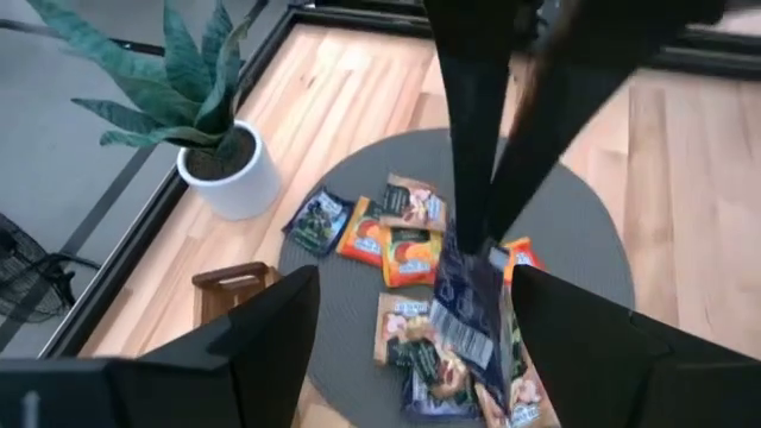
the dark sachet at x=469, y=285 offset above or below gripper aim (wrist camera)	0.6cm down
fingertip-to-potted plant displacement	19.4cm to the left, then 4.6cm up, then 26.8cm forward
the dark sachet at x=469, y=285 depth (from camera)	12.0cm
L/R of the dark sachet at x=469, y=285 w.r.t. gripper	right
